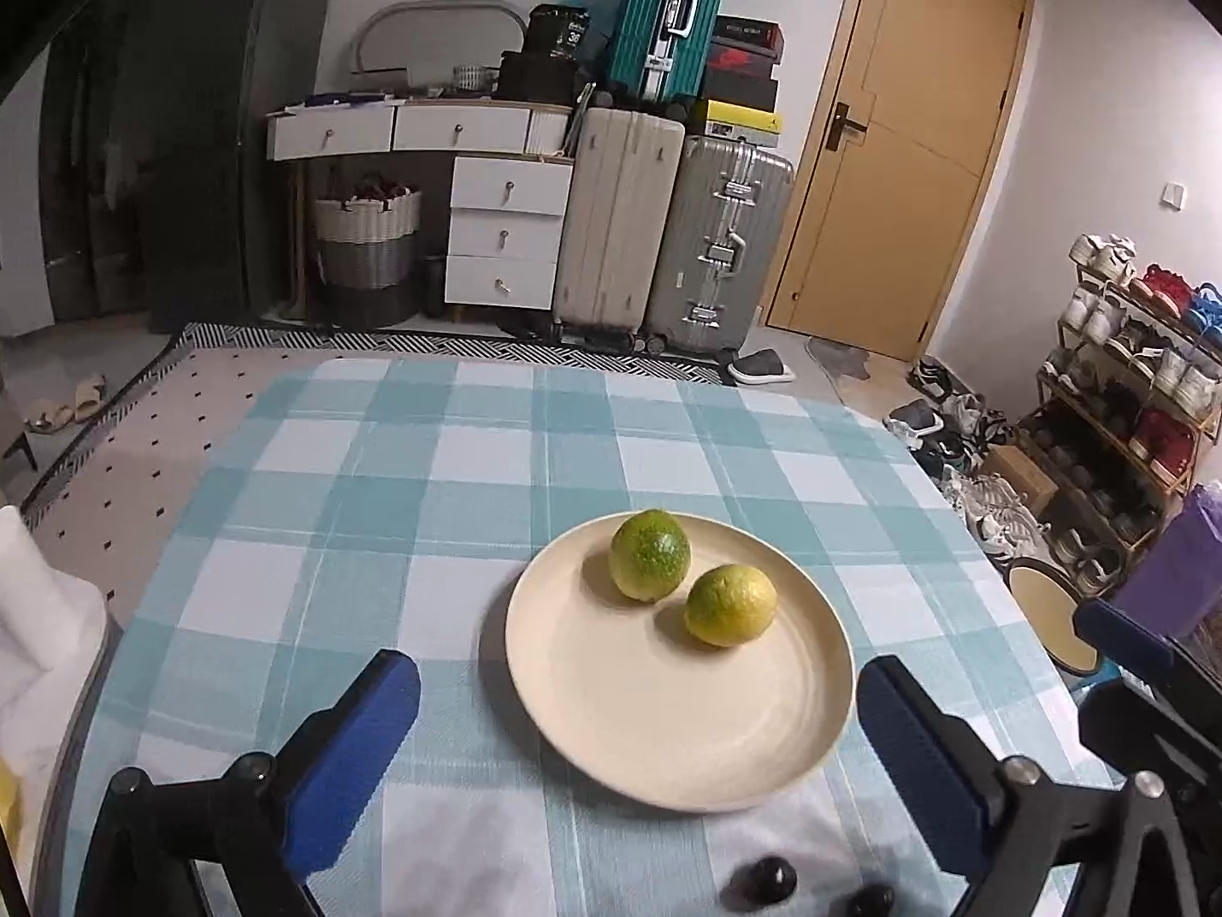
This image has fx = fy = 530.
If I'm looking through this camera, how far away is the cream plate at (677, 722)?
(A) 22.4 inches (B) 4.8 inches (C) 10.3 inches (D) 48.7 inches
C
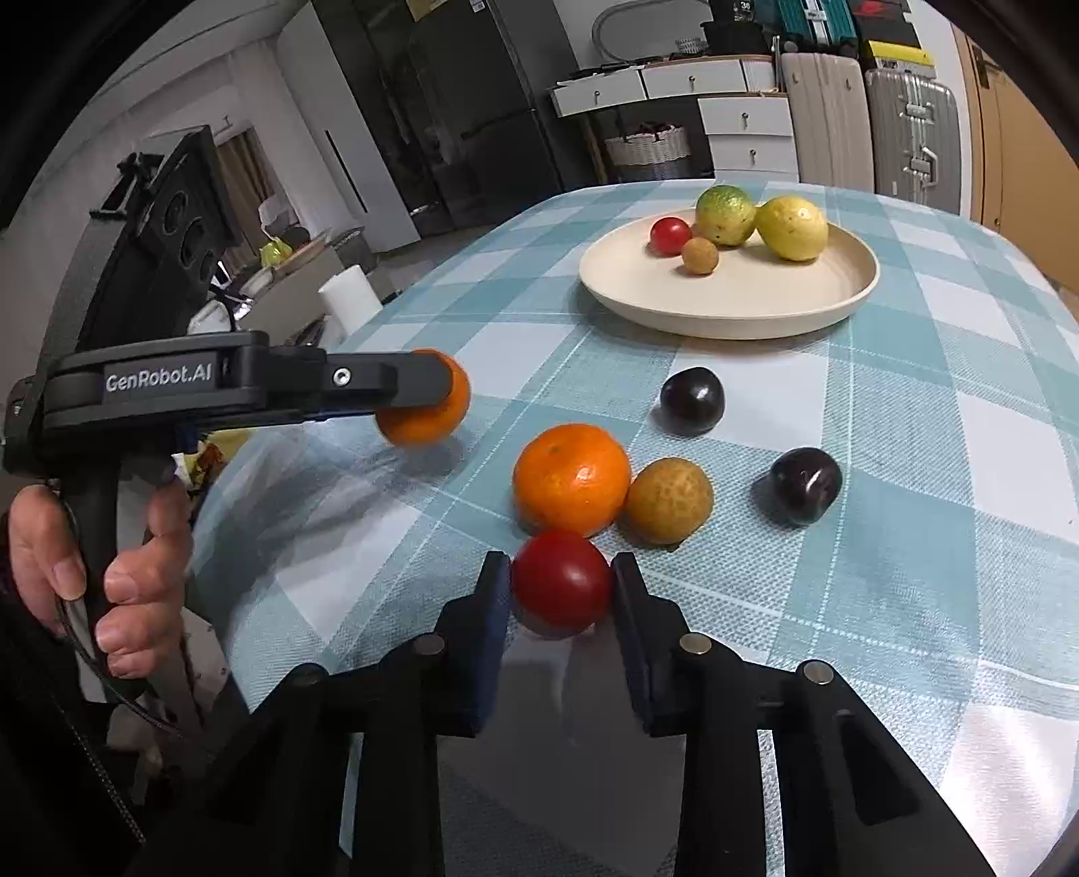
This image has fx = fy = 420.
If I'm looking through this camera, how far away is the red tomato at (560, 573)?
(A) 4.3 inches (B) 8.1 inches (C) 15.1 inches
A
